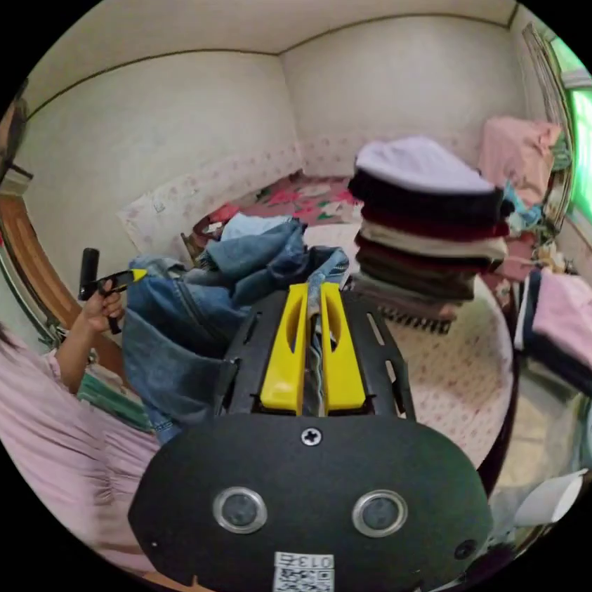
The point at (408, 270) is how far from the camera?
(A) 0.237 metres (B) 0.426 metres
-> B
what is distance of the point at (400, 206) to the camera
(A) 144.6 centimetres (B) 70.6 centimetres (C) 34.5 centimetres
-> C
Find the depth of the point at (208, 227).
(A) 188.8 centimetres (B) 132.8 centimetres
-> A
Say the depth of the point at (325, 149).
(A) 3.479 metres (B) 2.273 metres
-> B
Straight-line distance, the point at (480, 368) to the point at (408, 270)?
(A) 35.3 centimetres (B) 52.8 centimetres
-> A
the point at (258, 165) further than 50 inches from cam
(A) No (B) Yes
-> B
